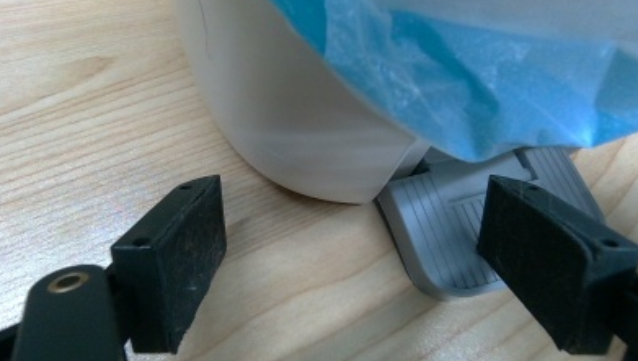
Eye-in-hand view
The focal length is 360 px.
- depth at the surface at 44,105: 119 millimeters
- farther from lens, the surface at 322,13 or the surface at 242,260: The surface at 242,260
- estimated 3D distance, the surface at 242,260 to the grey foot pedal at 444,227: 62 millimeters
